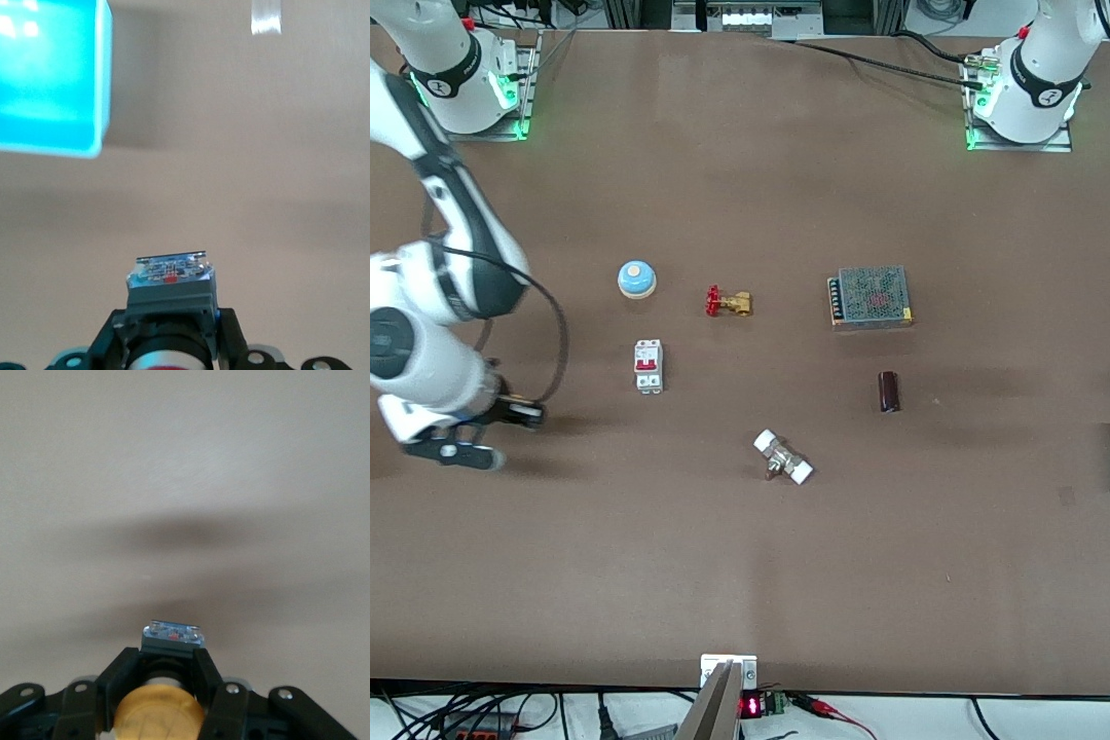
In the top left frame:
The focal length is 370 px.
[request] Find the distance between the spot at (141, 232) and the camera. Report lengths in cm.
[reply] ~34.3 centimeters.
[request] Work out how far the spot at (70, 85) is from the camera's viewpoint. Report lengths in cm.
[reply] ~30.3 centimeters.
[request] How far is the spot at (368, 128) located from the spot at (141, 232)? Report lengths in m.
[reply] ~0.223 meters.
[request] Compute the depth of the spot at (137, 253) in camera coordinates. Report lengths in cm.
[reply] ~35.0 centimeters.
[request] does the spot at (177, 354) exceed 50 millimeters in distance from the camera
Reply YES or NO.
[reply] YES.
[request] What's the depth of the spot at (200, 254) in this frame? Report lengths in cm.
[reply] ~17.0 centimeters.
